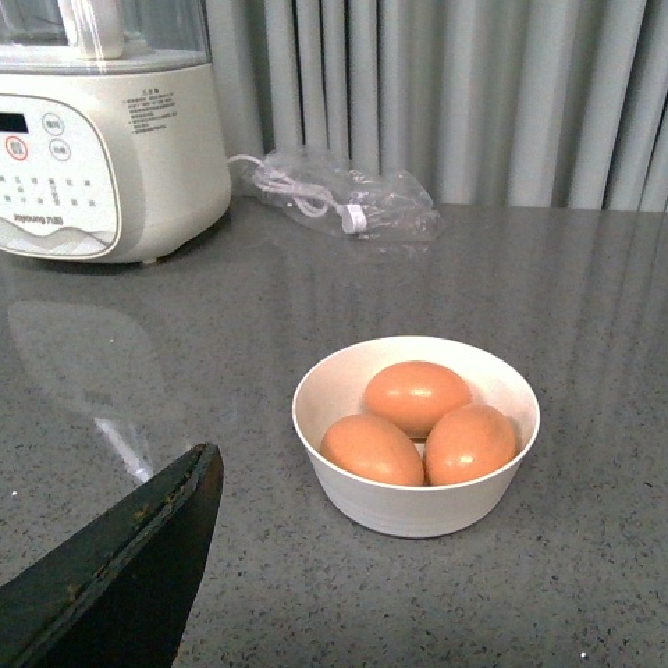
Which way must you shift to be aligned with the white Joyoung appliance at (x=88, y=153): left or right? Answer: Left, no doubt.
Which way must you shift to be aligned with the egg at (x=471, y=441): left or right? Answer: Right, no doubt.
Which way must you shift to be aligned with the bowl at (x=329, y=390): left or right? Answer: Left, no doubt.
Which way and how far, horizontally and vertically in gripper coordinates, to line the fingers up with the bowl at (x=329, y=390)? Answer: It's 0.042 m left and 0.099 m down.
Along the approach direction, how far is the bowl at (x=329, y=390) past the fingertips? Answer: About 0.164 m along the axis.
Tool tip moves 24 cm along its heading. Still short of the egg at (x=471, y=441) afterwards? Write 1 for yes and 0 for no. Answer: 0
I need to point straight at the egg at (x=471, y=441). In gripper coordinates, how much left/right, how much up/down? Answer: Move 0.026 m right and 0.093 m down.
